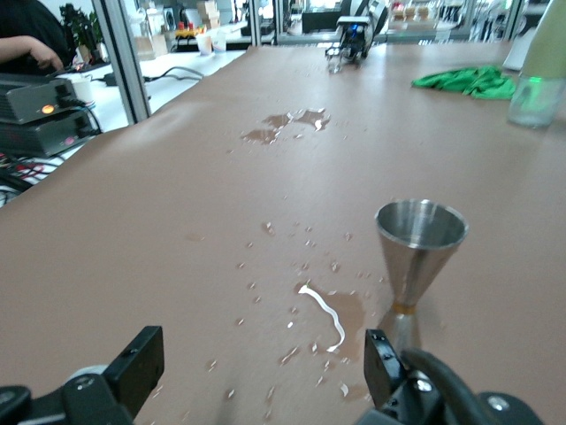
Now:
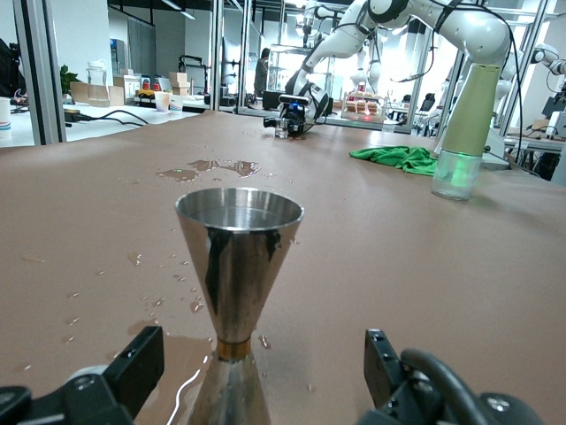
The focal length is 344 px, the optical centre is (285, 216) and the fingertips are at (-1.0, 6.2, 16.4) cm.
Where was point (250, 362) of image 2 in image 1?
[416, 315]
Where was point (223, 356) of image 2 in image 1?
[398, 313]
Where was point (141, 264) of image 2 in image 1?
[275, 233]
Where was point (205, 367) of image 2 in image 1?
[374, 316]
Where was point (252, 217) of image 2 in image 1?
[422, 223]
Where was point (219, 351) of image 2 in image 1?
[395, 310]
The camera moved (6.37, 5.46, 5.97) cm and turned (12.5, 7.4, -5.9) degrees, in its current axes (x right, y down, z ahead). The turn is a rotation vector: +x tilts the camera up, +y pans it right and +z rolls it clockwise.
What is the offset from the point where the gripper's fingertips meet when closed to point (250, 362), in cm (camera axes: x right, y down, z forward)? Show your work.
In image 1: (416, 315)
Lens distortion: small
Corrected for the turn = (416, 315) rotated by (-12.5, -7.4, 5.9) degrees = (362, 409)
Parallax in x = 362 - 250 = 112 px
Pixels from centre = 362 - 285 = 77 px
Depth = (focal length * move right - pixels from centre * move ahead) / parallax = (344 * 6.37 - 77 * 5.97) / 112 = (2191.28 - 459.69) / 112 = 1731.59 / 112 = 15.5 cm
Right of the camera = (x - centre x) * depth / focal length = (250 - 285) * 15.5 / 344 = -1.6 cm
Down from the camera = (y - centre y) * depth / focal length = (362 - 216) * 15.5 / 344 = 6.6 cm
Offset = (right, down, depth) - fingertips = (-1.6, 6.6, 15.5) - (-1.0, 6.2, 16.4) = (-0.6, 0.4, -0.9) cm
Would closing now pinch that exact spot? yes
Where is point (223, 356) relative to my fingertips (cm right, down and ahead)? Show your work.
In image 1: (398, 313)
Lens distortion: small
Corrected for the turn = (398, 313) rotated by (-12.5, -7.4, 5.9) degrees = (344, 406)
Parallax in x = 344 - 223 = 121 px
Pixels from centre = 344 - 285 = 59 px
Depth = (focal length * move right - pixels from centre * move ahead) / parallax = (344 * 6.37 - 59 * 5.97) / 121 = (2191.28 - 352.23) / 121 = 1839.05 / 121 = 15.2 cm
Right of the camera = (x - centre x) * depth / focal length = (223 - 285) * 15.2 / 344 = -2.7 cm
Down from the camera = (y - centre y) * depth / focal length = (356 - 216) * 15.2 / 344 = 6.2 cm
Offset = (right, down, depth) - fingertips = (-2.7, 6.2, 15.2) - (-1.0, 6.2, 16.4) = (-1.7, 0.0, -1.2) cm
Would closing now pinch that exact spot? yes
